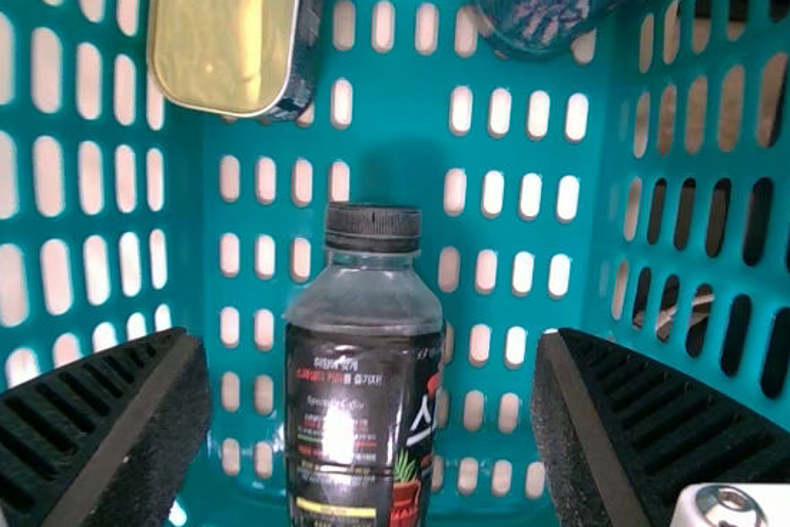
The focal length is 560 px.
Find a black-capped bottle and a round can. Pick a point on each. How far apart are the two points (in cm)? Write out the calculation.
Black-capped bottle: pixel (358, 433), depth ≈ 21.7 cm
Round can: pixel (545, 3), depth ≈ 17.5 cm
Difference across the image ≈ 15.9 cm
Depth difference = 21.7 - 17.5 = 4.2 cm
Distance = √(difference across the image² + depth difference²) = √(15.9² + 4.2²) = 16.4 cm
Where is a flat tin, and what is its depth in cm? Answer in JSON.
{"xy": [226, 33], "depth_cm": 21.0}
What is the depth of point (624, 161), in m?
0.240
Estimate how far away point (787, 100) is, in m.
0.146
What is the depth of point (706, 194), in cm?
18.3
